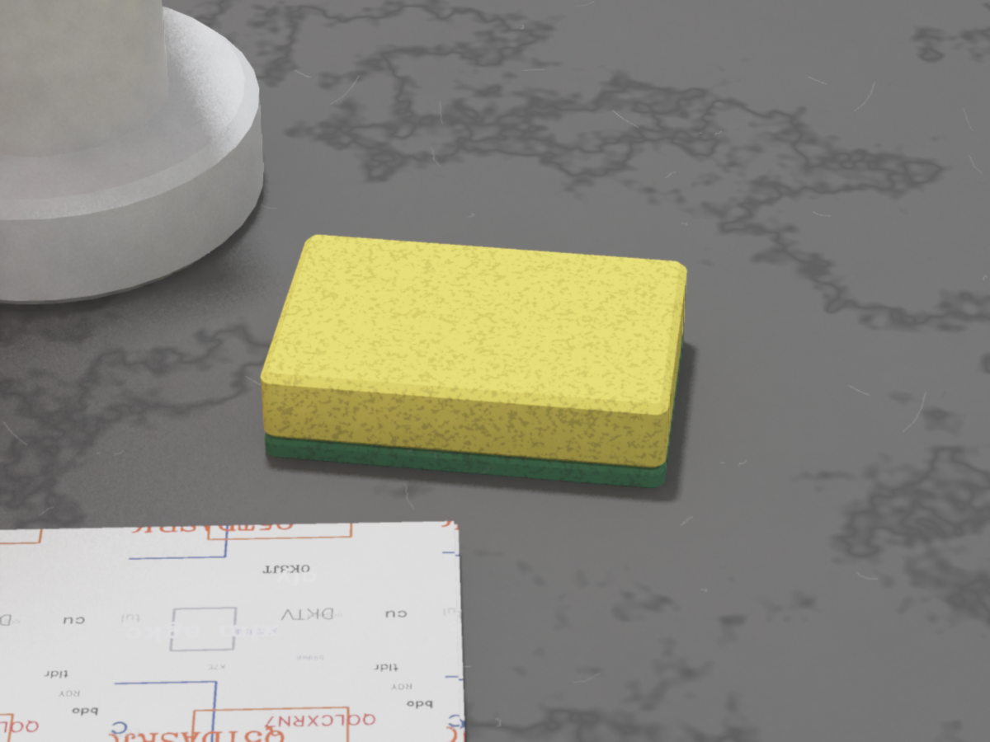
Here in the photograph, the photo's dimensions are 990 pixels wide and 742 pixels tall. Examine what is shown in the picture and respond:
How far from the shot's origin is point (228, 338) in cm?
77.4

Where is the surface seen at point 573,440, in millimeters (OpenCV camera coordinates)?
(20, 18, 714)

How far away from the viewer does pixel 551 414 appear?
0.710m

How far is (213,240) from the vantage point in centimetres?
80.1

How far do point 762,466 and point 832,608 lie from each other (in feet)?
0.188

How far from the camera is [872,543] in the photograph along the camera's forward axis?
0.704 m

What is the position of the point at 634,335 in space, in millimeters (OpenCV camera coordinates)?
(36, -9, 730)

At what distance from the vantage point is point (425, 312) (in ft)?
2.421

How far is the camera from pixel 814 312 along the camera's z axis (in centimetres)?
78.4

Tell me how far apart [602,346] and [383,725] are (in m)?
0.135

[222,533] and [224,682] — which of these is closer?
[224,682]

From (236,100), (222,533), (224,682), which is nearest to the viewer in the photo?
(224,682)

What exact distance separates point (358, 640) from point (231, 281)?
0.168m

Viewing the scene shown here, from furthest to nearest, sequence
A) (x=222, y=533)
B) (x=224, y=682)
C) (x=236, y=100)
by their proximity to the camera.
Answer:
(x=236, y=100)
(x=222, y=533)
(x=224, y=682)

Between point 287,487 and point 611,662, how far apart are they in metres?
0.105

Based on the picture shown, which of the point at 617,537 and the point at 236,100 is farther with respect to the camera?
the point at 236,100

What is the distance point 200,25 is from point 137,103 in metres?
0.061

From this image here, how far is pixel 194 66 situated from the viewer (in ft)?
2.703

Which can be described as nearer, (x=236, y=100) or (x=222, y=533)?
(x=222, y=533)

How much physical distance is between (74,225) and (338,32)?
0.170 meters

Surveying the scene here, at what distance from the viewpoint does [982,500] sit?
0.718 meters

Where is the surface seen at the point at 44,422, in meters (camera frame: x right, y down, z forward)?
(-0.119, 0.014, 0.744)

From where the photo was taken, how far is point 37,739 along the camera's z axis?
0.633m
